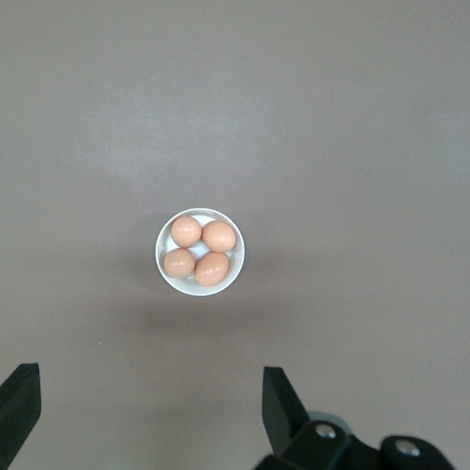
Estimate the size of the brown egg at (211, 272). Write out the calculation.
True size ≈ 4.5 cm
Edge pixels: (211, 252), (211, 285)
Size in the image = 285 - 252 = 33 px
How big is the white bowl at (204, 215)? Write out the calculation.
True size ≈ 12.0 cm
Edge pixels: (156, 251), (244, 251)
Size in the image = 244 - 156 = 88 px
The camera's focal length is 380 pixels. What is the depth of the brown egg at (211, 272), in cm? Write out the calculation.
Depth = focal length × true size / size in the image = 380 × 4.5 / 33 = 51.8 cm
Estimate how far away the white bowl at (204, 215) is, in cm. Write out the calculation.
Depth = focal length × true size / size in the image = 380 × 12.0 / 88 = 51.8 cm
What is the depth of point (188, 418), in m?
0.590
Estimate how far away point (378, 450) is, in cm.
10.1
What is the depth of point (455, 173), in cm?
53.8
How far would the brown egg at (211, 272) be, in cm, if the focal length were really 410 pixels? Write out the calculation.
Depth = focal length × true size / size in the image = 410 × 4.5 / 33 = 55.9 cm
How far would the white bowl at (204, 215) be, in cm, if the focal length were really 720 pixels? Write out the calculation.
Depth = focal length × true size / size in the image = 720 × 12.0 / 88 = 98.2 cm
